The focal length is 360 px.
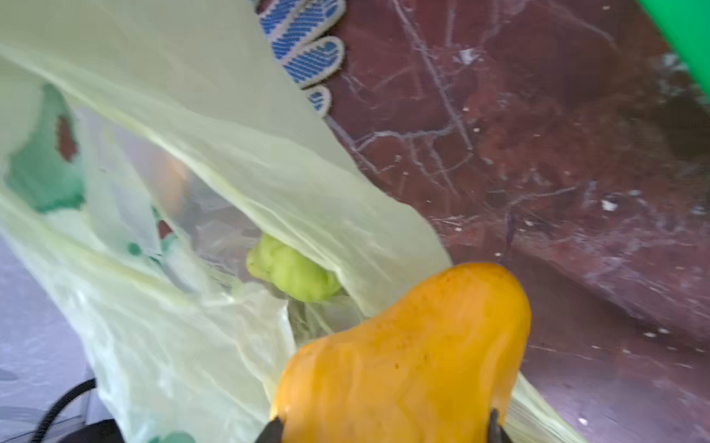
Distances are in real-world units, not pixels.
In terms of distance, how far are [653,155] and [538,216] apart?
2.48 inches

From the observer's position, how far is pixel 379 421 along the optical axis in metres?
0.08

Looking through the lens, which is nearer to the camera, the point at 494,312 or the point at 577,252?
the point at 494,312

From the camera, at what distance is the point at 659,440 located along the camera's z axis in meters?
0.17

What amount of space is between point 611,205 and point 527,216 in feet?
0.14

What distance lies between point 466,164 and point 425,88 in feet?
0.20

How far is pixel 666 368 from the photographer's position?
0.17 m

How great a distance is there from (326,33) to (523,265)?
9.30 inches

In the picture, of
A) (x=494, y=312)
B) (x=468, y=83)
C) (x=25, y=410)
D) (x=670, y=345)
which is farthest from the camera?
(x=25, y=410)

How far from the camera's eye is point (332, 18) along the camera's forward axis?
0.986ft

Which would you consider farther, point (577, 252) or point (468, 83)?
point (468, 83)

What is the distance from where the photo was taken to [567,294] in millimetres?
202

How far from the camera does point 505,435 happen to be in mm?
82

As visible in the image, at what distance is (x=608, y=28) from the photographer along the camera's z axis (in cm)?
19.2

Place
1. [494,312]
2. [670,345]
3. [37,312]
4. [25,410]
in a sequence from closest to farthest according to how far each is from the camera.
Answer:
1. [494,312]
2. [670,345]
3. [37,312]
4. [25,410]

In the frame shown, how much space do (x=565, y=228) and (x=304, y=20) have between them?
25.7 centimetres

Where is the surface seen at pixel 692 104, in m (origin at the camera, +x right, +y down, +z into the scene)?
(0.167, -0.054, 0.169)

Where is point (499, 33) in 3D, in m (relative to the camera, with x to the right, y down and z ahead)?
(0.092, -0.111, 0.228)

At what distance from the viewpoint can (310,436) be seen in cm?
8.0

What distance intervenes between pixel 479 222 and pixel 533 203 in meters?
0.04

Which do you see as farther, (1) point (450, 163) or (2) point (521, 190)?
(1) point (450, 163)

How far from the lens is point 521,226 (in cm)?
21.8

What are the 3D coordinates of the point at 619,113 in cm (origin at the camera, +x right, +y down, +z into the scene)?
(14.4, -5.4, 18.8)
